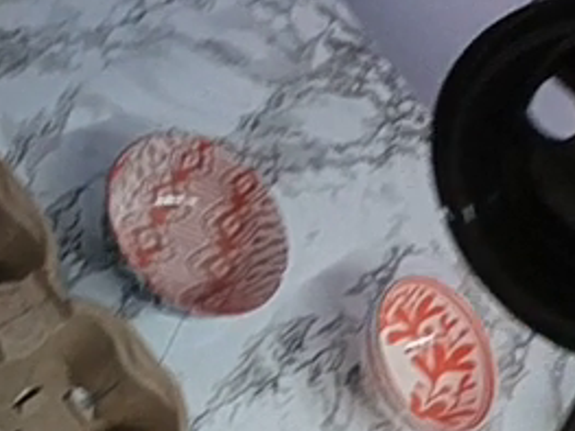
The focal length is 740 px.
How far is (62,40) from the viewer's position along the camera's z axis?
49.7 cm

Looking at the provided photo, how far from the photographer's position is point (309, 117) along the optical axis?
2.032 feet

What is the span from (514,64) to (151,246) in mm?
318

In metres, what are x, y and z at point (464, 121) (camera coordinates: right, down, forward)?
(0.042, -0.022, 0.169)

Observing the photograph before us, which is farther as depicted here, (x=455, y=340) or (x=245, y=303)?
(x=455, y=340)

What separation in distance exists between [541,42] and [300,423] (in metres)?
0.35

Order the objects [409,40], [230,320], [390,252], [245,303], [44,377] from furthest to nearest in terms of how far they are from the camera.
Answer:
1. [409,40]
2. [390,252]
3. [230,320]
4. [245,303]
5. [44,377]

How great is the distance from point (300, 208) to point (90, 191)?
0.17 meters

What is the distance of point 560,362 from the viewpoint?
670 millimetres

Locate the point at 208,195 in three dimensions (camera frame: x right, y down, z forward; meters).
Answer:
(-0.050, -0.013, 0.467)

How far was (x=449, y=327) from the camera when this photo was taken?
52.6 centimetres

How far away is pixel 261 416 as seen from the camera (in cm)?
44.3

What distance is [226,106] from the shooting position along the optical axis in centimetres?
56.5

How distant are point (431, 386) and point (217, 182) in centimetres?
21.3

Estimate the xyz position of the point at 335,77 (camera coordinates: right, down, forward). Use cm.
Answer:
(4.5, -12.6, 67.1)

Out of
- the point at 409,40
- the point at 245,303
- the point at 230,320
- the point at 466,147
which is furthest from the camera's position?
the point at 409,40

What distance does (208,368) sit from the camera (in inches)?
17.20

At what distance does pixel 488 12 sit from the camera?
747 mm

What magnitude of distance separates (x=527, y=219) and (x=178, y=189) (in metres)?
0.31

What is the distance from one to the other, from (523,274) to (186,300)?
0.28 meters

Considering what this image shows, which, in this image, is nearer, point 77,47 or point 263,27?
point 77,47

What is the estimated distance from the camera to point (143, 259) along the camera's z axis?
0.43 m

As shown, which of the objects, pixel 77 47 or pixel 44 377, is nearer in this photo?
pixel 44 377
